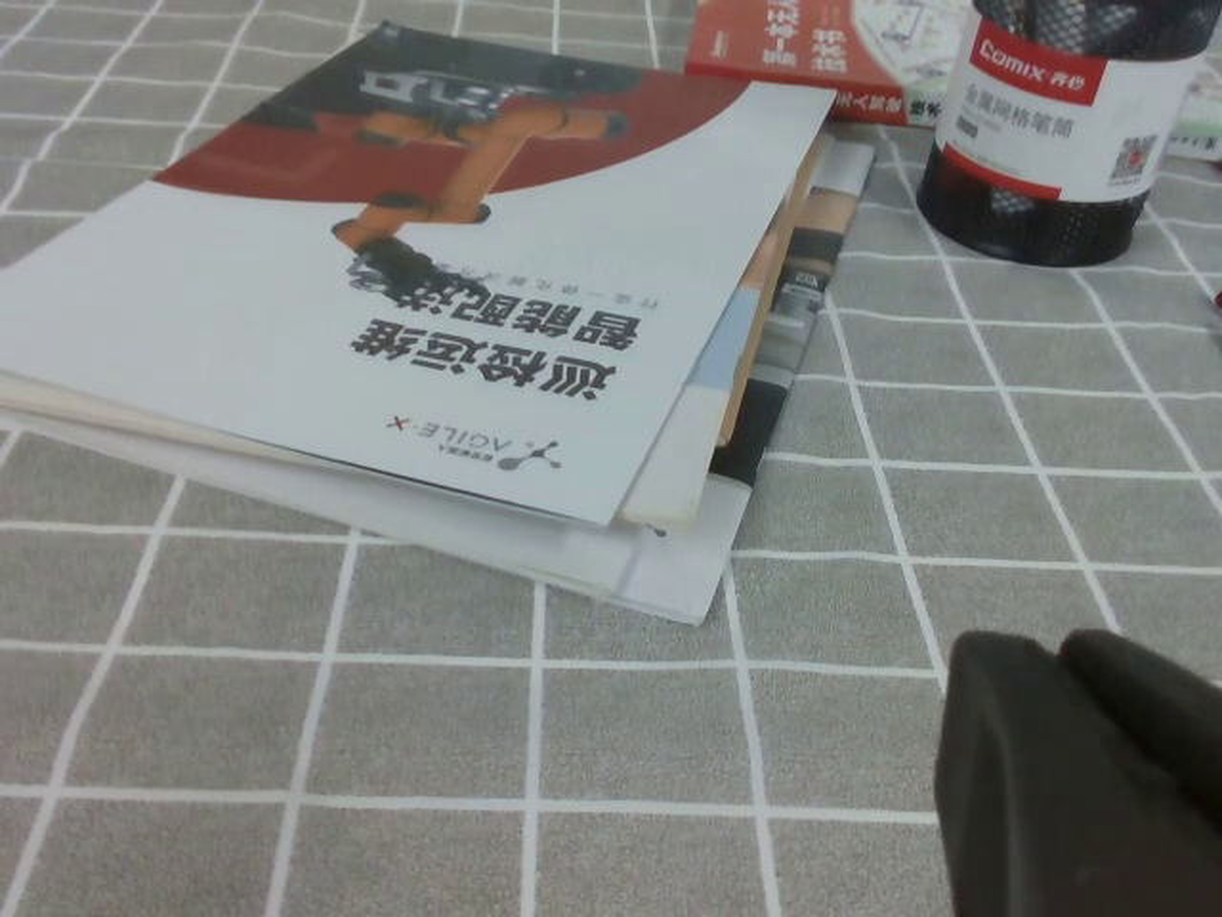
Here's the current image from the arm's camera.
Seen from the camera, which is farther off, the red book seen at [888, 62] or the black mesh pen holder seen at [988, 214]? the red book
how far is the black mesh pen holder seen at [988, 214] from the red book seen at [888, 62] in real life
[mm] 137 millimeters
